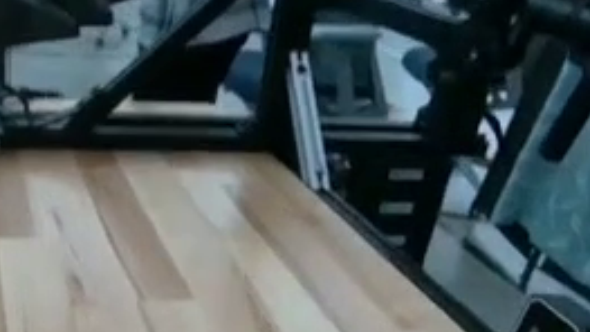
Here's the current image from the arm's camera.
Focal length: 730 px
> So which is further, the spot at pixel 501,61 or the spot at pixel 467,220? Tell me briefly.
The spot at pixel 467,220 is further.
> So which is further, the spot at pixel 281,203 or the spot at pixel 375,142? Tell me briefly.
The spot at pixel 375,142 is further.
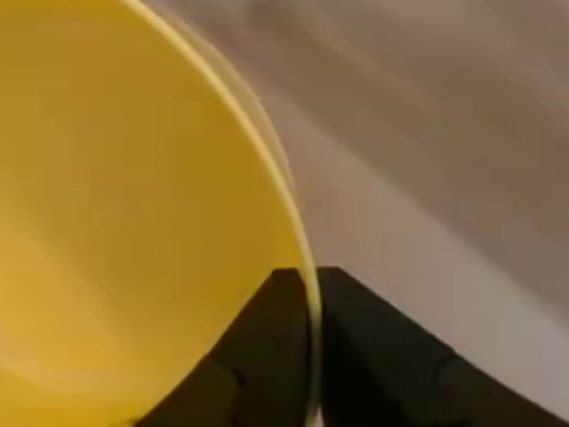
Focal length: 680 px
> So which is further, the spot at pixel 254,172 or the spot at pixel 379,402? Tell me briefly.
The spot at pixel 254,172 is further.
> So which is further, the spot at pixel 241,358 or the spot at pixel 515,342? Tell me briefly.
The spot at pixel 515,342 is further.
